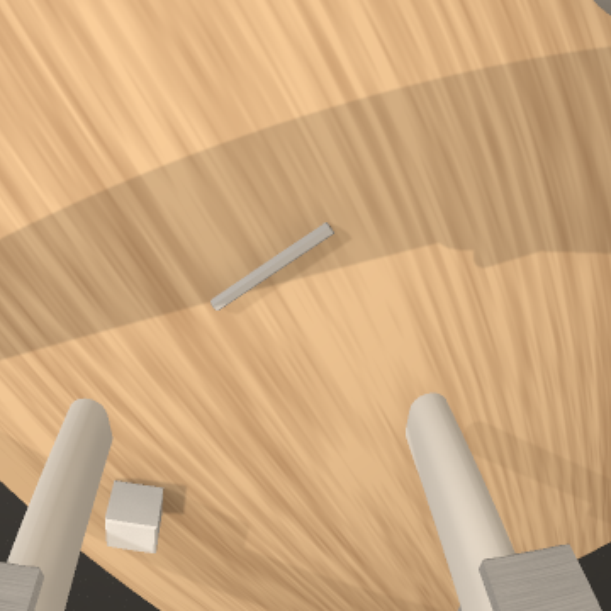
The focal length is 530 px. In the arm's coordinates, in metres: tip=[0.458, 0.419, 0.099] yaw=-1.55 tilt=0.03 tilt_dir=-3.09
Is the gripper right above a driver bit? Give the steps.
Driver bit: pixel (272, 265)
Spot straight below the gripper: (256, 284)
Error right in the image ≈ 0.006 m
Error up in the image ≈ 0.009 m
Image right, in the arm's axes = (cos(yaw), sin(yaw)) = (cos(-1.55), sin(-1.55)) = (0.021, -1.000)
Image up, in the arm's axes = (-sin(yaw), cos(yaw)) = (1.000, 0.021)
Move = error right * image right + error up * image up = 0.006 * (0.021, -1.000) + 0.009 * (1.000, 0.021) = (0.009, -0.006) m
New position = tip + move = (0.458, 0.419) + (0.009, -0.006) = (0.467, 0.413) m
Length of the move = sqrt(0.009^2 + (-0.006)^2) = 0.011 m
Lined up (within 0.02 m)? 0.011 < 0.02, so yes
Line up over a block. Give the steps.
Block: pixel (134, 516)
Spot straight below the gripper: (256, 284)
Error right in the image ≈ -0.071 m
Error up in the image ≈ -0.134 m
Image right, in the arm's axes = (cos(yaw), sin(yaw)) = (cos(-1.55), sin(-1.55)) = (0.021, -1.000)
Image up, in the arm's axes = (-sin(yaw), cos(yaw)) = (1.000, 0.021)
Move = error right * image right + error up * image up = -0.071 * (0.021, -1.000) + (-0.134) * (1.000, 0.021) = (-0.135, 0.068) m
New position = tip + move = (0.458, 0.419) + (-0.135, 0.068) = (0.323, 0.487) m
Length of the move = sqrt((-0.135)^2 + 0.068^2) = 0.151 m
Lined up already (within 0.02 m)? 0.151 >= 0.02, so no
